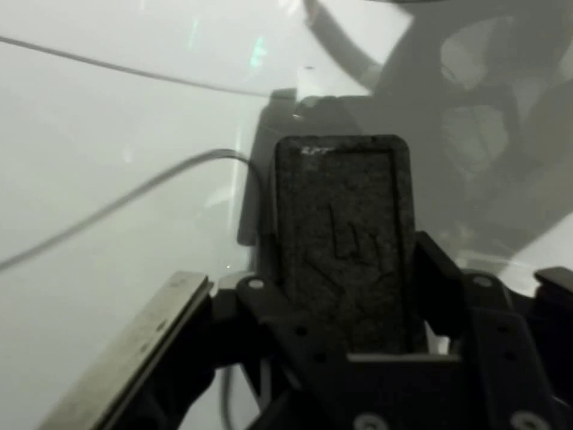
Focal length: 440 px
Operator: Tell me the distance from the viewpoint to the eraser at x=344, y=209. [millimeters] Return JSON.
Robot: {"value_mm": 156}
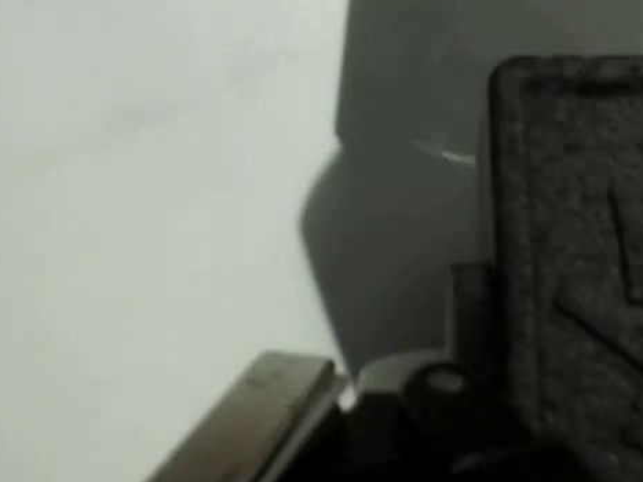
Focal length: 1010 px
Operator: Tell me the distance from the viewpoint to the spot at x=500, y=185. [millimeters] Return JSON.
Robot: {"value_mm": 155}
